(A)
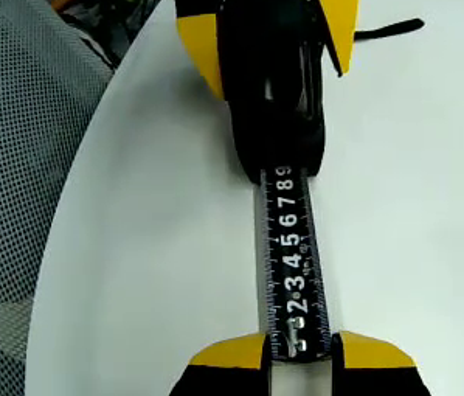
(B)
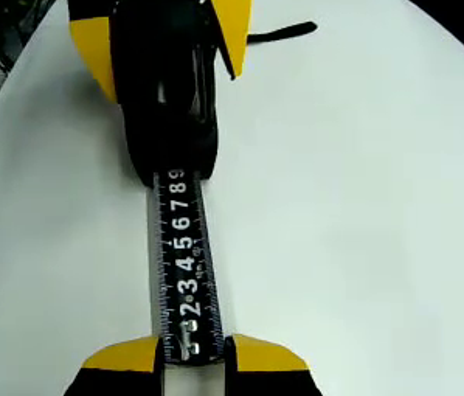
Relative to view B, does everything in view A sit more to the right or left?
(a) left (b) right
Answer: (b) right
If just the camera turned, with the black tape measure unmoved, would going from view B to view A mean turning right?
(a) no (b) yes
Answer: (a) no
